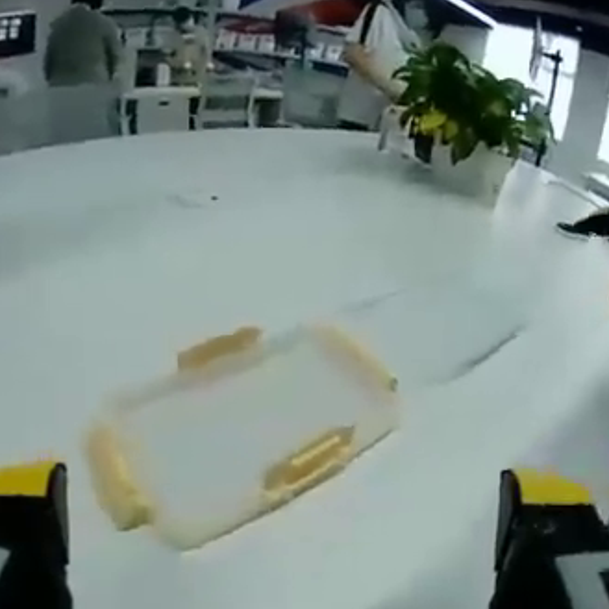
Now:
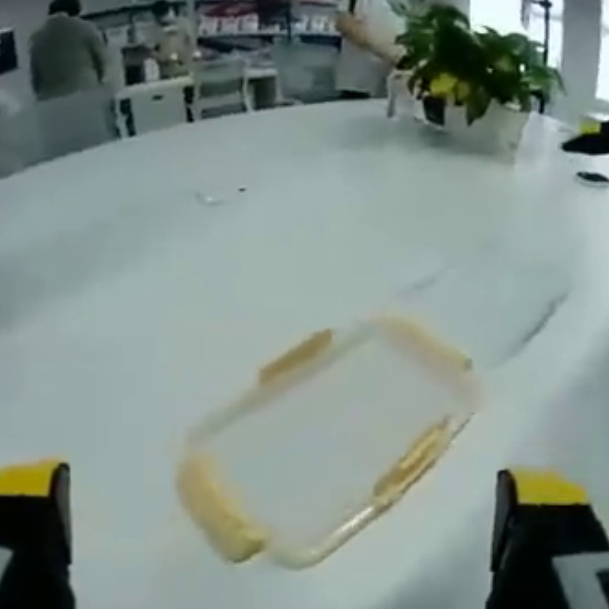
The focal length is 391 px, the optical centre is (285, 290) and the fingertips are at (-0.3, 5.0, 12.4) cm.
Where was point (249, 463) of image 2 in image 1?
[156, 439]
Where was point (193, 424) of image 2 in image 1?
[108, 393]
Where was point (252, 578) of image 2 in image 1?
[136, 549]
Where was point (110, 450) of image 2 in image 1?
[32, 414]
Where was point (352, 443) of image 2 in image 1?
[259, 438]
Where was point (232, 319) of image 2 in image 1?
[175, 309]
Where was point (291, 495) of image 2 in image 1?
[188, 476]
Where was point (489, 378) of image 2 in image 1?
[415, 399]
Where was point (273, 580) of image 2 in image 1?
[156, 555]
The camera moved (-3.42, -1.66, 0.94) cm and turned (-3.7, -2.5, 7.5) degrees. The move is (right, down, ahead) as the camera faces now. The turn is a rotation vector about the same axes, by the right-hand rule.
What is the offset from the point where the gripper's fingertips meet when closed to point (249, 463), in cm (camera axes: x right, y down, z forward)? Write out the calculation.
Match in image 1: (156, 439)
Lens distortion: too large to triangulate
Depth by eye ~ 21.0 cm
Right of the camera ~ -2.1 cm
Down from the camera ~ 10.0 cm
Offset = (right, down, depth) - fingertips = (-2.1, 10.0, 21.0) - (-0.3, 5.0, 12.4) = (-1.8, 5.0, 8.6) cm
Is that point where the fingertips would close? no
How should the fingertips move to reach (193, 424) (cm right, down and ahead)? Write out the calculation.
Match in image 1: (108, 393)
Lens distortion: too large to triangulate
Depth by eye ~ 23.3 cm
Right of the camera ~ -5.9 cm
Down from the camera ~ 8.5 cm
Offset = (right, down, depth) - fingertips = (-5.9, 8.5, 23.3) - (-0.3, 5.0, 12.4) = (-5.6, 3.5, 10.9) cm
Is that point where the fingertips would close? no
